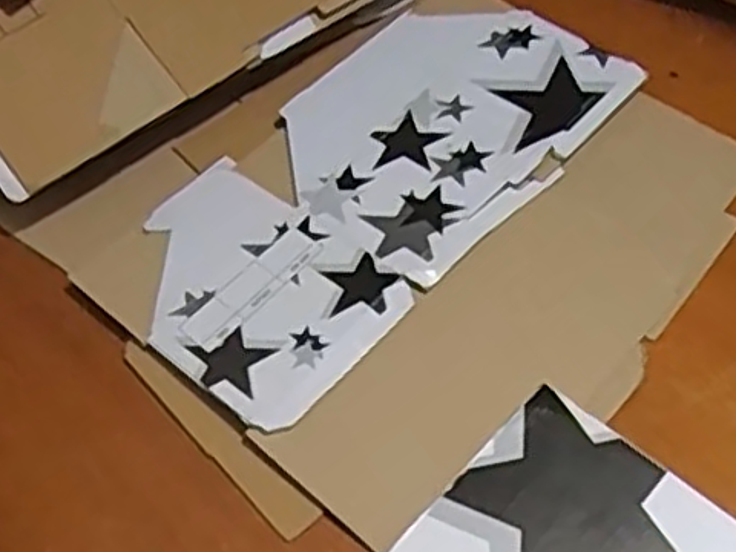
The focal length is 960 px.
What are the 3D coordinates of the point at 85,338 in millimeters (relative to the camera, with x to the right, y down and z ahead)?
(-193, 42, 656)

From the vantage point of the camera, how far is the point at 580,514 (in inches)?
18.50

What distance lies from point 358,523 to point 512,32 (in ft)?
1.44

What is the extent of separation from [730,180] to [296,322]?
1.154ft

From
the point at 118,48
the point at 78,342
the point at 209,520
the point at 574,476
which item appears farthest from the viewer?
the point at 118,48

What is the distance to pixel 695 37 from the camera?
2.698 ft

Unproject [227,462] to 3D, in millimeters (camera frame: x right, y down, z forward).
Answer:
(-88, 117, 602)

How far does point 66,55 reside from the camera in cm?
71.9

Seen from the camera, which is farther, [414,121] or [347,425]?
[414,121]

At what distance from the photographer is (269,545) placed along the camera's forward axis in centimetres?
57.4

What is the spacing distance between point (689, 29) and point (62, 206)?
1.781 feet

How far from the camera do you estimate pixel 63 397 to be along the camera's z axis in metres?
0.63

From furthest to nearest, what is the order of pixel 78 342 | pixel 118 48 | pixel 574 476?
1. pixel 118 48
2. pixel 78 342
3. pixel 574 476

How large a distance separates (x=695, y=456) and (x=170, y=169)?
43.5cm

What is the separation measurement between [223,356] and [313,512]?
11.9 cm

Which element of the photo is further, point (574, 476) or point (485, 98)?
point (485, 98)

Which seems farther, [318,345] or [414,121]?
[414,121]

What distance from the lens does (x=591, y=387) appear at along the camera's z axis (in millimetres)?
630

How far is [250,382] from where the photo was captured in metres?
0.62

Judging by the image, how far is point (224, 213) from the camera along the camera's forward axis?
699 mm

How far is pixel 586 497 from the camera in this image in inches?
18.70

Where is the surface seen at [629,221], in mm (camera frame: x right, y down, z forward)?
(191, -40, 698)

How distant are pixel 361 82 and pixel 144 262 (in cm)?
23.6
